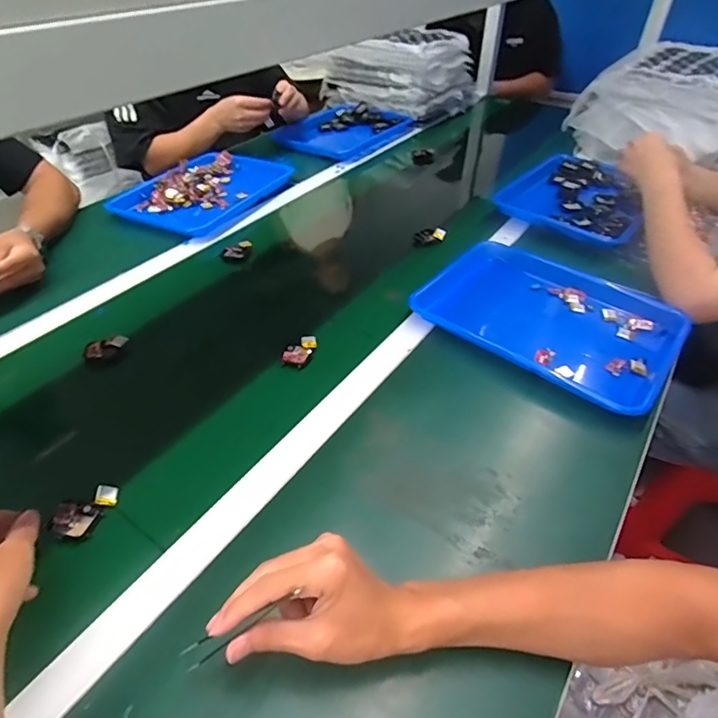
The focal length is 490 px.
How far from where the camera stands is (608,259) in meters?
0.845

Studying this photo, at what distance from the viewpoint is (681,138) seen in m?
1.008

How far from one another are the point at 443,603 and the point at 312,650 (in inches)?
4.00

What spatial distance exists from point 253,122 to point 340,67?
17.55 inches

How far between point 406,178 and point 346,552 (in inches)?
53.06

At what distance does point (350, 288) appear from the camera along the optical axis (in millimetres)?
2272

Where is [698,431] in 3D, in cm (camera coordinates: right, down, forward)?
(57.0, 12.1, 81.3)

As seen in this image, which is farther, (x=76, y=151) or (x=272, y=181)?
(x=76, y=151)

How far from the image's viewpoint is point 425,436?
0.547 m

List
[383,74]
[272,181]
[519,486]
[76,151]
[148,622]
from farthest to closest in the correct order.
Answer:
[76,151], [383,74], [272,181], [519,486], [148,622]

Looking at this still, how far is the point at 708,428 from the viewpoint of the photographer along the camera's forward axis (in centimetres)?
81.0

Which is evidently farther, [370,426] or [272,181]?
[272,181]

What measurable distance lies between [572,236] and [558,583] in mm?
638

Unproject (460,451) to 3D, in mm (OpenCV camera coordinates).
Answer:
(112, 102, 533)

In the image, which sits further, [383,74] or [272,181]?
[383,74]

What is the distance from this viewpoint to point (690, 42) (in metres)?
1.138

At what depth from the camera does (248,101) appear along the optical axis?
1.076m

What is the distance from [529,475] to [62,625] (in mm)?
450

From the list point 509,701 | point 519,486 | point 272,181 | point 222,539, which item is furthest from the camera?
point 272,181

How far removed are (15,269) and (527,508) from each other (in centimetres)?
75.2

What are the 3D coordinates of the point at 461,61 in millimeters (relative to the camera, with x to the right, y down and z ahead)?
(291, -845, 1376)

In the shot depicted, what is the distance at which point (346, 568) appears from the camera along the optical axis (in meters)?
0.346

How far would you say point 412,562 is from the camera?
17.74 inches
